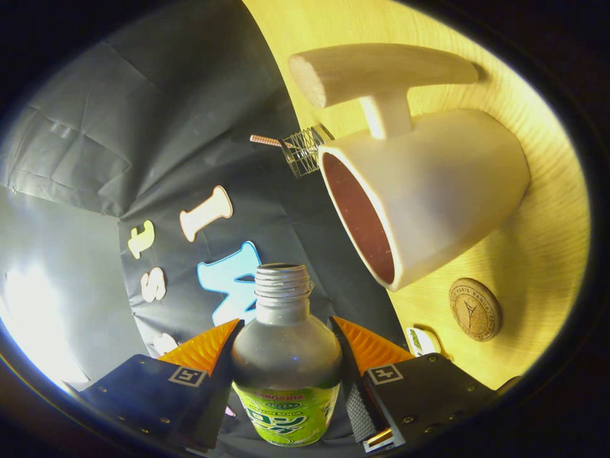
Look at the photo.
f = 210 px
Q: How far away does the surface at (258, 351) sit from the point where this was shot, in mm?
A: The depth is 82 mm.
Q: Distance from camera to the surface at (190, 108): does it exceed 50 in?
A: no
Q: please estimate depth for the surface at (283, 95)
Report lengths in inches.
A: Around 27.1 in.
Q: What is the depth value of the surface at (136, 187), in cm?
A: That's 88.8 cm.
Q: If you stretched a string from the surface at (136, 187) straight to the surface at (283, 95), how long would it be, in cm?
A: My estimate is 96.8 cm.
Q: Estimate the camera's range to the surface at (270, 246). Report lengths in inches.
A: About 27.9 in from the camera.
